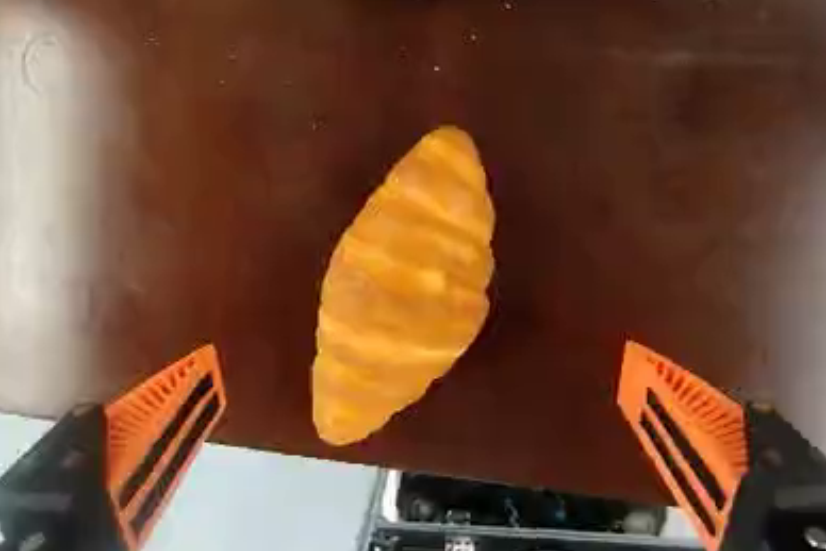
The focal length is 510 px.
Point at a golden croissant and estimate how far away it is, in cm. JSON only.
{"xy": [407, 277], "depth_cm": 19.6}
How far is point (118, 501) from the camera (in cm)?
11.9
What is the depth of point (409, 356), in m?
0.202
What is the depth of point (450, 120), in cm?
23.4
